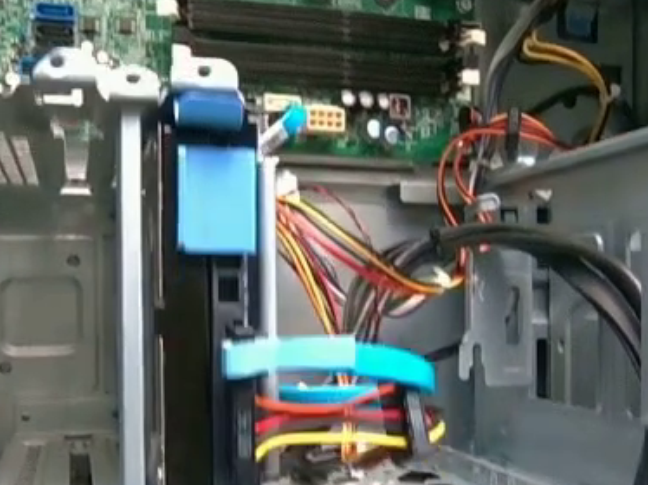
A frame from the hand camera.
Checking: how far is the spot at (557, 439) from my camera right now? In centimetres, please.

30.7

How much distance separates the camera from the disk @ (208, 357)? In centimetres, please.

17.8

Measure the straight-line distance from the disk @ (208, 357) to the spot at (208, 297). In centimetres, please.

1.6

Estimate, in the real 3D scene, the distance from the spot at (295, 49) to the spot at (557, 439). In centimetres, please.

21.5

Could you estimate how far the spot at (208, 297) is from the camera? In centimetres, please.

18.0

